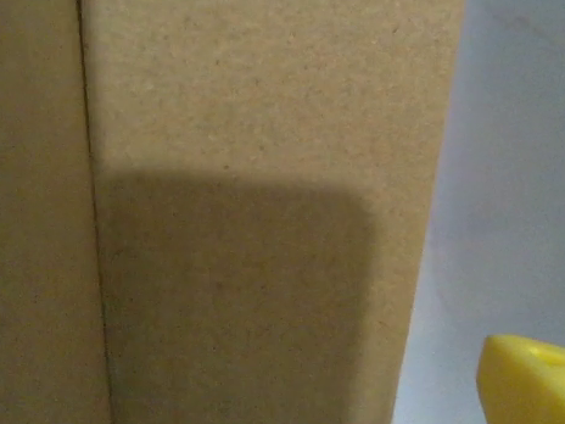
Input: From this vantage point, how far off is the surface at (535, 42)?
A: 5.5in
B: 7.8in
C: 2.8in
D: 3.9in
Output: B: 7.8in
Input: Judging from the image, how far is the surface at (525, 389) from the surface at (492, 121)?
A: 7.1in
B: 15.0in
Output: A: 7.1in
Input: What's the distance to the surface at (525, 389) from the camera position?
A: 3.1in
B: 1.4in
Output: A: 3.1in
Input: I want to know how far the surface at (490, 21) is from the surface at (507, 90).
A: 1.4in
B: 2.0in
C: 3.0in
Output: A: 1.4in
